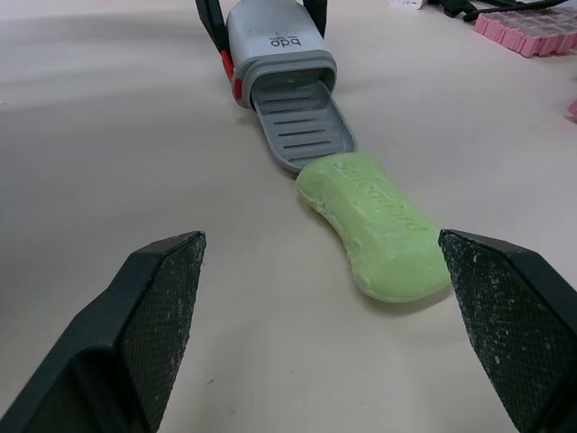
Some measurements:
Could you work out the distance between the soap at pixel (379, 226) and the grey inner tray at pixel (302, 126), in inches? 4.2
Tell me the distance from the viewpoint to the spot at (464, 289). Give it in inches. 3.6
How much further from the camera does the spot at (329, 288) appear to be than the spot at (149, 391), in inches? 3.6
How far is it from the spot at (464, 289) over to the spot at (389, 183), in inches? 3.9
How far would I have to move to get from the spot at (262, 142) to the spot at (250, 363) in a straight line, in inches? 6.0
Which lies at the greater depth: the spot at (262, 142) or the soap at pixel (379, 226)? spot at (262, 142)
